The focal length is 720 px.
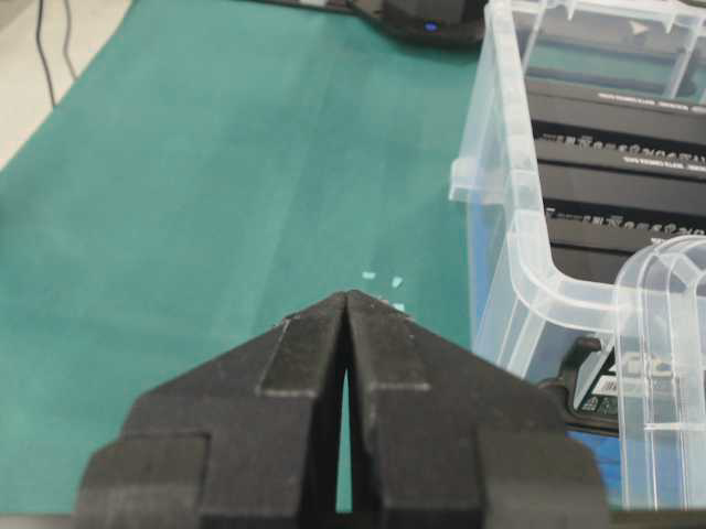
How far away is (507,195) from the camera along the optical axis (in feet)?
1.07

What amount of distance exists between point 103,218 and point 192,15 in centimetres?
33.6

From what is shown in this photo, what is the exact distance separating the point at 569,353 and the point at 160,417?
249 millimetres

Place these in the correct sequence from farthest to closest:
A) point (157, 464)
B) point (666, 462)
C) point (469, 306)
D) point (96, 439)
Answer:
point (469, 306) → point (96, 439) → point (666, 462) → point (157, 464)

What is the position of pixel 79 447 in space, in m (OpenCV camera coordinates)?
(-0.145, 0.094, 0.384)

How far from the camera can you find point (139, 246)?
0.50 m

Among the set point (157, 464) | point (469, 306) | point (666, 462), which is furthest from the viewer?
point (469, 306)

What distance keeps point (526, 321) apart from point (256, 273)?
0.24 m

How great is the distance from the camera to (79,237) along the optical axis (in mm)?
500

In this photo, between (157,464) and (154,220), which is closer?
(157,464)

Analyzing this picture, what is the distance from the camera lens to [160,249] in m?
0.50

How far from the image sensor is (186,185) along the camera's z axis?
1.818 ft

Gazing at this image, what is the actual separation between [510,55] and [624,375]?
22.2 cm

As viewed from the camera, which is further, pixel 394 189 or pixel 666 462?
pixel 394 189

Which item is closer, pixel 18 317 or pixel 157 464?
pixel 157 464

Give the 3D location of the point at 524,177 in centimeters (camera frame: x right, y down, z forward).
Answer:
(8.0, -4.3, 32.5)

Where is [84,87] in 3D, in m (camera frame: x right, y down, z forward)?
(-0.236, -0.166, 0.638)

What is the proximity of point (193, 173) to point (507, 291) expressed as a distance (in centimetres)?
32.4

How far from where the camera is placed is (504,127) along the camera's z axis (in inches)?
14.13

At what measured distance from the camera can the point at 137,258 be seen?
19.34 inches

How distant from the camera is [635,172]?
41.6 cm

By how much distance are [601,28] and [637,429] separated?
33.7 cm

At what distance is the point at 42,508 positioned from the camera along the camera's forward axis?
0.36 m
